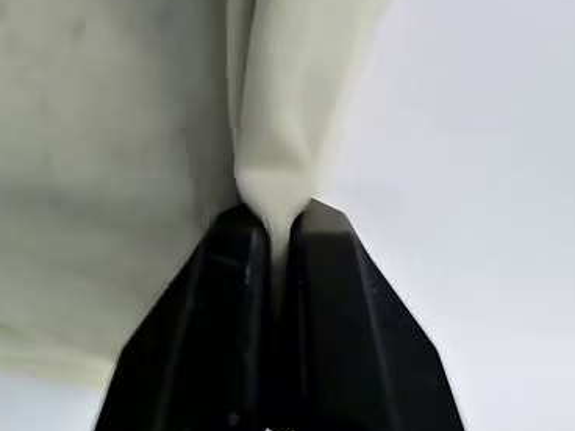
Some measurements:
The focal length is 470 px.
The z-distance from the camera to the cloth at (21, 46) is 9 cm.
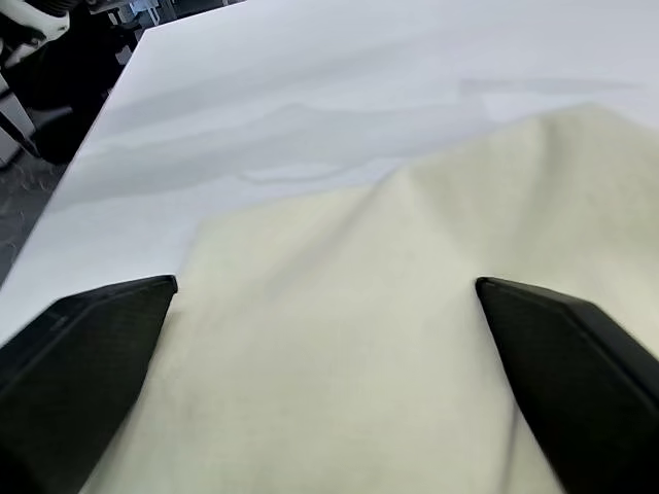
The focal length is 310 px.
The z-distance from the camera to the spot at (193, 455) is 7 cm.
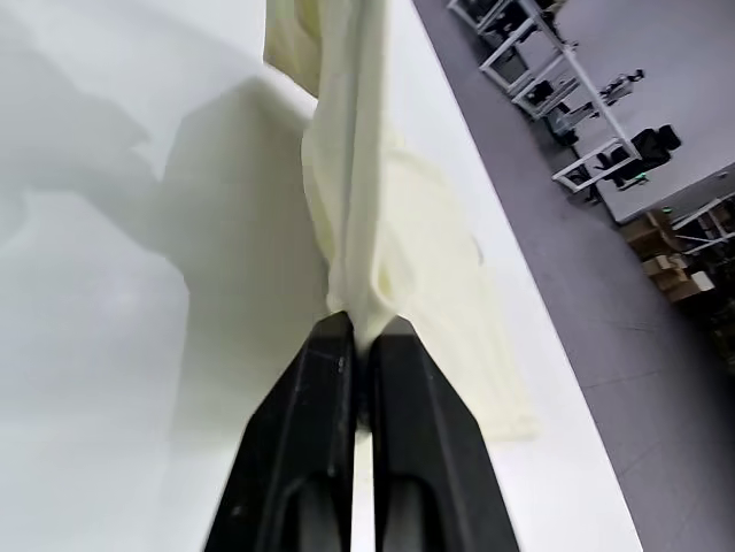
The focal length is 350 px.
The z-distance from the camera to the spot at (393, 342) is 7 cm.
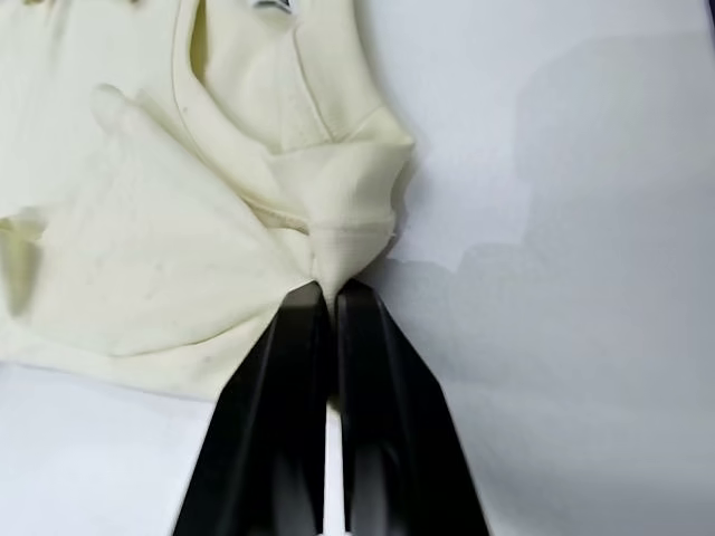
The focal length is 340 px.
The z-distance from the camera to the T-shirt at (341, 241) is 8 cm.
